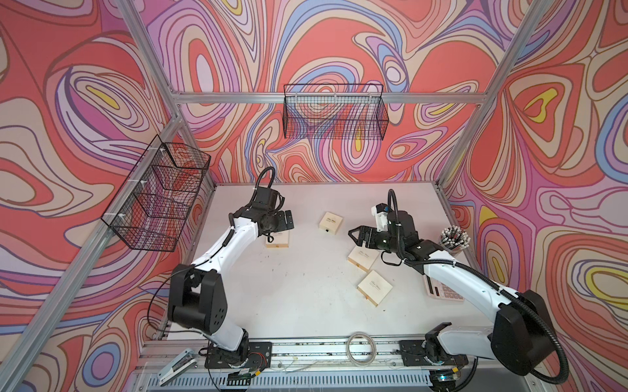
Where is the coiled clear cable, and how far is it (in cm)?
(359, 333), 77.9 cm
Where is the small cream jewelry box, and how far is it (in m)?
(330, 222), 1.028 m
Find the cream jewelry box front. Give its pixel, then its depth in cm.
(374, 287), 85.3 cm
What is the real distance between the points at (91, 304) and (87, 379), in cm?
17.1
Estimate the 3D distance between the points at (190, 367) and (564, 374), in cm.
85.5
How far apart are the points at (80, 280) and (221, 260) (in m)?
0.345
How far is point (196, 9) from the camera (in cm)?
72.6
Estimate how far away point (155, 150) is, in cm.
79.2
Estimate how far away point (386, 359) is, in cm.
74.2
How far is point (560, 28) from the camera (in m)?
0.656
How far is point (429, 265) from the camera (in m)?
0.569
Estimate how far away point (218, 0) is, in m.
0.714
